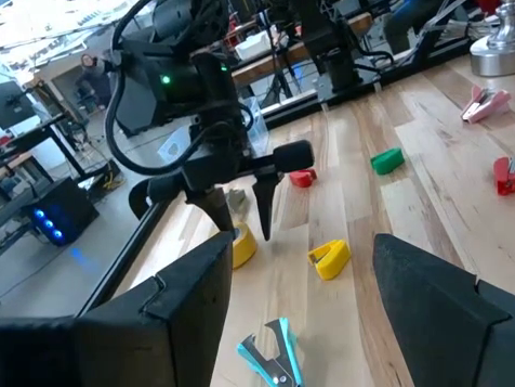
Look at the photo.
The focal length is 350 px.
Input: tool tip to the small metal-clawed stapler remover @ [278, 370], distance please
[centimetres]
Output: It's 18.0 centimeters.
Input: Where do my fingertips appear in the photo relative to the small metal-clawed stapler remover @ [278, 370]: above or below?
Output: In the photo, the fingertips are above the small metal-clawed stapler remover @ [278, 370].
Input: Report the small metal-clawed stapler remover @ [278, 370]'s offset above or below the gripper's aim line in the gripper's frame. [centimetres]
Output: Go 15.0 centimeters down.
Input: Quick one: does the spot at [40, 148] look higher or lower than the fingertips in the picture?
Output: The spot at [40, 148] is higher in the picture.
